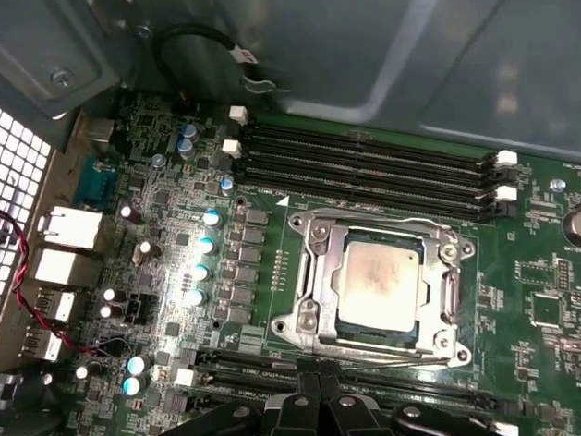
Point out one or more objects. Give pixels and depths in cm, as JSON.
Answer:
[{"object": "cpu cover", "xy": [320, 289], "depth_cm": 18.4}, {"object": "thin locking lever", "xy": [401, 362], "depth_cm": 18.1}]

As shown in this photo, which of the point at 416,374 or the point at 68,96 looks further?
the point at 416,374

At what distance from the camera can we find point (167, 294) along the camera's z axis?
187 millimetres

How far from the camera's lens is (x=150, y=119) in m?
0.21

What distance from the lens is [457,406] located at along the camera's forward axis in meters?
0.18

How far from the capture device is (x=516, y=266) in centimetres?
19.8

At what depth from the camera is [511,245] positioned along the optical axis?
7.91 inches

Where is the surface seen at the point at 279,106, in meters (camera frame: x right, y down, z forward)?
(-0.006, -0.065, 0.214)

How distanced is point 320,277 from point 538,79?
0.435 ft

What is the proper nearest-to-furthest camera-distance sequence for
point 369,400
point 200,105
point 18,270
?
point 369,400
point 18,270
point 200,105

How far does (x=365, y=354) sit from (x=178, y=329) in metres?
0.10

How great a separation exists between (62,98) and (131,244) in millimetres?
77

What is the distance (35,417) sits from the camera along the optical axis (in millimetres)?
161

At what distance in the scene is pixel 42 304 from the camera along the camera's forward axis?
16.9 cm

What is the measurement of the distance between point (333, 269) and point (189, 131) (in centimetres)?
10.8

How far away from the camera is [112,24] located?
14.6cm

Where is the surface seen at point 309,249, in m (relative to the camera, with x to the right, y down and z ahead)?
(0.010, 0.017, 0.191)
